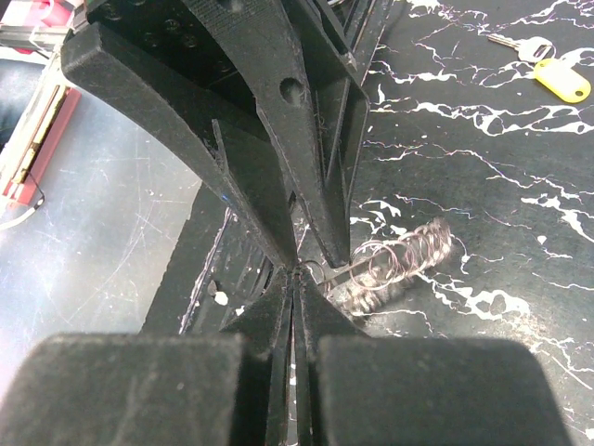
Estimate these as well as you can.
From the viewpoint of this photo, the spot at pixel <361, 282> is 33.1 cm away.
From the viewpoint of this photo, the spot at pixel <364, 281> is 33.0 cm away.
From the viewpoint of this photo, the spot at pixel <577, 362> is 25.7 cm away.
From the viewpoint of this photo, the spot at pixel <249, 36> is 10.4 cm away.
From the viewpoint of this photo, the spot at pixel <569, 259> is 27.4 cm away.
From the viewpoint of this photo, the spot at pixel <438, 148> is 33.6 cm away.
